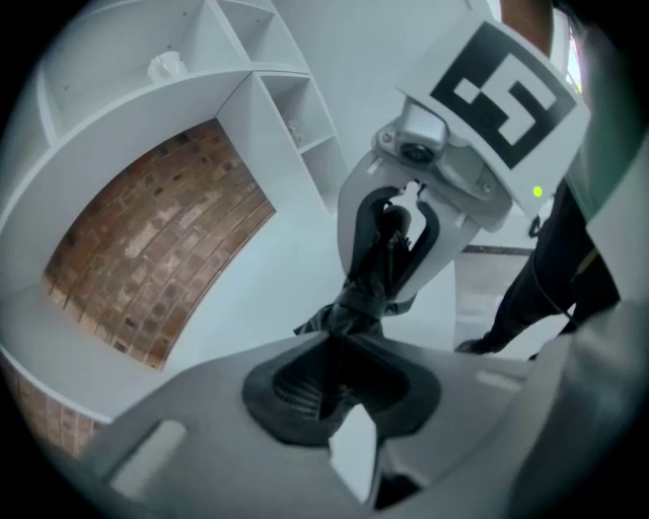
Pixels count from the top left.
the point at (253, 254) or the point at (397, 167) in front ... the point at (397, 167)
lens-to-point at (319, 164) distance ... 64.1 cm
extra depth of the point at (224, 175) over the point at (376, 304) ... 34.3 cm
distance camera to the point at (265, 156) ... 41.0 cm
